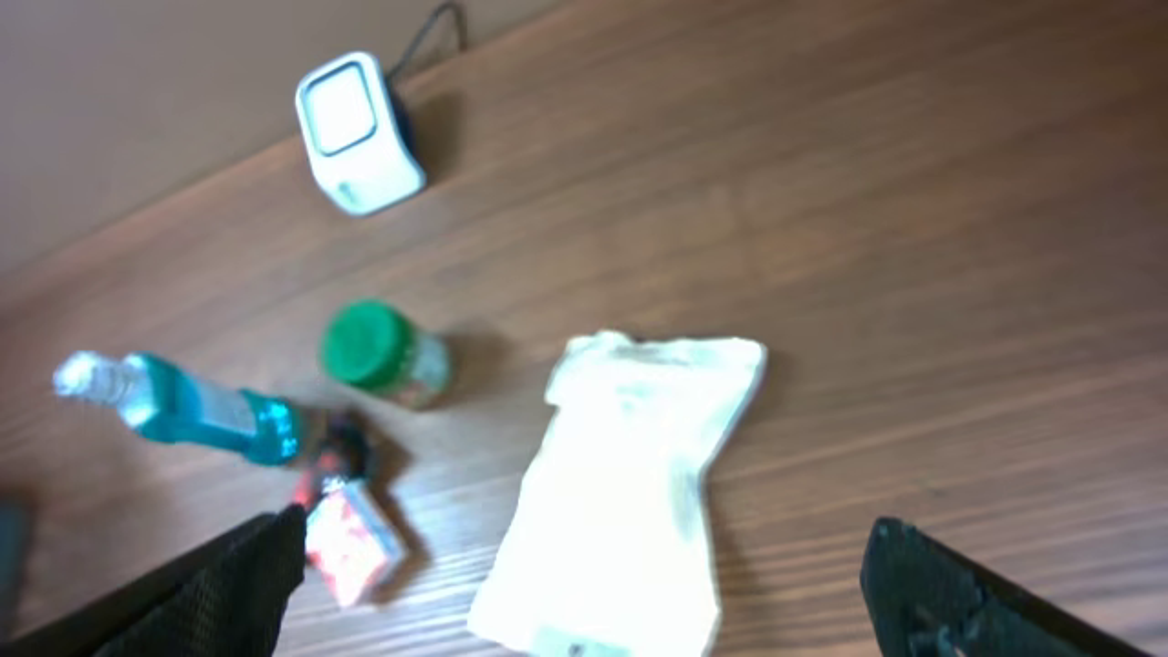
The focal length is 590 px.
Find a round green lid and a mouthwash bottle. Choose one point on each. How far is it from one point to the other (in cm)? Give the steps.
Round green lid: pixel (367, 340), depth: about 42.4 cm
Mouthwash bottle: pixel (179, 409), depth: about 42.5 cm
Difference across the image: about 14.6 cm
Depth difference = 42.5 - 42.4 = 0.1 cm
Straight-line distance = sqrt(difference across the image^2 + depth difference^2) = sqrt(14.6^2 + 0.1^2) = 14.6 cm
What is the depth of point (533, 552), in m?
0.38
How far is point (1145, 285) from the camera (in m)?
0.35
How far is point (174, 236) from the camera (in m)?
0.71
